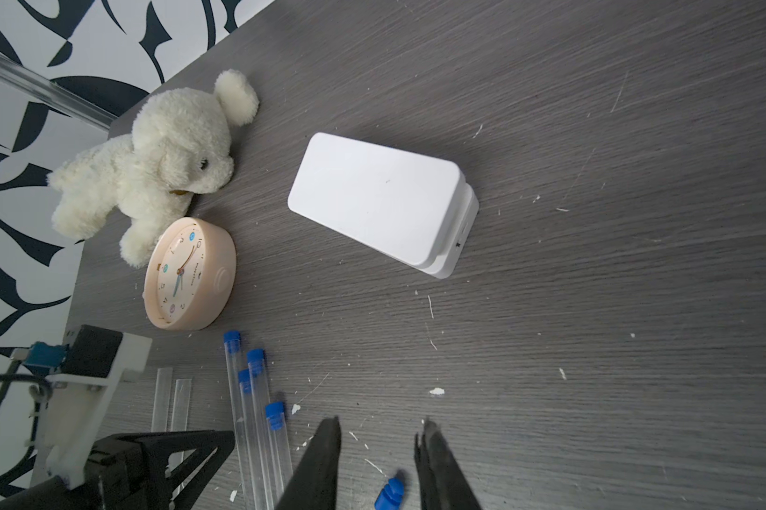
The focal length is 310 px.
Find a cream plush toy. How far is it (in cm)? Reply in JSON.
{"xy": [144, 172], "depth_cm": 32.2}
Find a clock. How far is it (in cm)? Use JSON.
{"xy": [190, 273], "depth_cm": 35.6}
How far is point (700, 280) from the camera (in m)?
0.167
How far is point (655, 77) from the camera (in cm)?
19.6
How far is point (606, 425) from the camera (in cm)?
17.4
